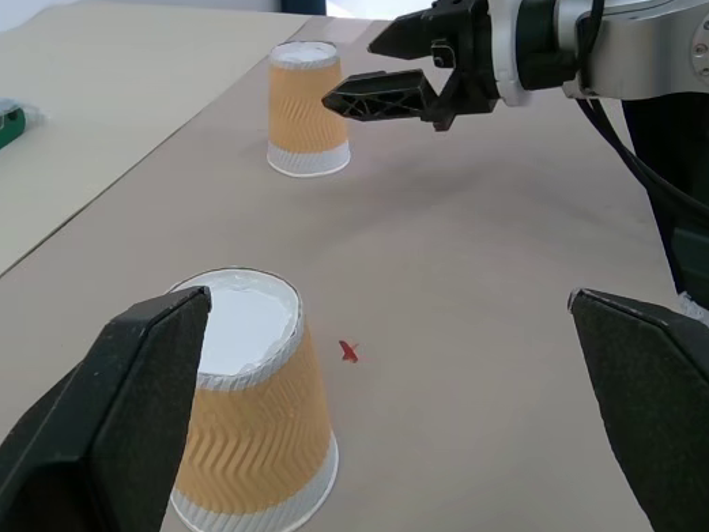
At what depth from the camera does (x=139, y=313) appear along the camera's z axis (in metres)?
0.082

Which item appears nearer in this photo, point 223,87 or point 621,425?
point 621,425

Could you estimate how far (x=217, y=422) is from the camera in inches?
6.41

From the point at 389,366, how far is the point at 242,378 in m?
0.119

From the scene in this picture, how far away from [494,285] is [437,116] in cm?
11.0

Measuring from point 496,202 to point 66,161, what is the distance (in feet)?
1.120

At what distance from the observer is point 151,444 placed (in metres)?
0.073

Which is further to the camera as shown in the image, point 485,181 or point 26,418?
point 485,181

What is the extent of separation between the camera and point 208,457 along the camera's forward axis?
0.173 metres

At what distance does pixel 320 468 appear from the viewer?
21.3cm

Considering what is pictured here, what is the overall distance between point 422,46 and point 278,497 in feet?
0.876

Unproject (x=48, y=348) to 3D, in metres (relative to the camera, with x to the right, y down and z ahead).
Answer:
(-0.159, 0.043, 0.276)

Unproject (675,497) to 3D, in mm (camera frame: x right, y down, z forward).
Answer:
(43, 31, 73)

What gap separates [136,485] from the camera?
0.068 m

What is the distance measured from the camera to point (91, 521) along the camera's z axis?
62 mm

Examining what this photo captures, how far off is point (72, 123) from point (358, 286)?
34.9 cm

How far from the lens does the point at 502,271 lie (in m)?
0.321

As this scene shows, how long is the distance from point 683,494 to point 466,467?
16.1cm

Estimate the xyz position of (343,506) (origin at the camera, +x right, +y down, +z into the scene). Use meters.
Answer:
(-0.004, 0.095, 0.211)

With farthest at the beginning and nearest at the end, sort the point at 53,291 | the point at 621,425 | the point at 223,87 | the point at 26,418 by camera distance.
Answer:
1. the point at 223,87
2. the point at 53,291
3. the point at 621,425
4. the point at 26,418

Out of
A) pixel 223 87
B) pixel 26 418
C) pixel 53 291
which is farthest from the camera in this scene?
pixel 223 87

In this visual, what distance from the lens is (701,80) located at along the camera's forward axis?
0.272 metres

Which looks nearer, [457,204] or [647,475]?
[647,475]
